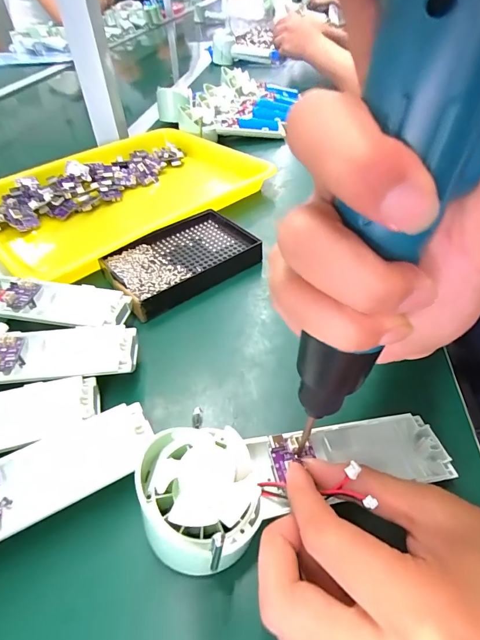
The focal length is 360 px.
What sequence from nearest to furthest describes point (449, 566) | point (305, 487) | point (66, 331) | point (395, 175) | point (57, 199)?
point (395, 175)
point (449, 566)
point (305, 487)
point (66, 331)
point (57, 199)

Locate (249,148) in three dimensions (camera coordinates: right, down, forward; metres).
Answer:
(0.016, -0.281, 0.591)

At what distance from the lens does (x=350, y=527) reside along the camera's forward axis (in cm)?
14.6

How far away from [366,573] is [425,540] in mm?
31

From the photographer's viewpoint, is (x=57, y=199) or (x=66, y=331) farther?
(x=57, y=199)

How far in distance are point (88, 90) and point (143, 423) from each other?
0.631m

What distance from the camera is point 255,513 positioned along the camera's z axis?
179 mm

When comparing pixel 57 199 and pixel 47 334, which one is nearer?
pixel 47 334

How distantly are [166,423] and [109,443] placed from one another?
4.4cm

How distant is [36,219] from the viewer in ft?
1.379

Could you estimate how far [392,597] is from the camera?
0.391 ft

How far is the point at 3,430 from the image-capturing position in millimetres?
216

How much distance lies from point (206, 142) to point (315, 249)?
49.5cm

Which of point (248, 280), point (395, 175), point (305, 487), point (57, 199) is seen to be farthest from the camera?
point (57, 199)

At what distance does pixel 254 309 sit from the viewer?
12.72 inches

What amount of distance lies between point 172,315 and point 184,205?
245 millimetres

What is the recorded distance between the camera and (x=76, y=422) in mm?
218

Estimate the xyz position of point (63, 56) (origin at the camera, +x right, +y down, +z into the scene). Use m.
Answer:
(-0.569, -0.848, 1.167)

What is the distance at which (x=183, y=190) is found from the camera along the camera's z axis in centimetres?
50.6

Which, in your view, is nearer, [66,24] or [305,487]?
[305,487]

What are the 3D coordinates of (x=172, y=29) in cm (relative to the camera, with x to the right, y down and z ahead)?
(-32.4, -140.0, 174.2)

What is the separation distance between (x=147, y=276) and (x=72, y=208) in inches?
7.10

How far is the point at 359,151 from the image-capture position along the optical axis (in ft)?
0.289
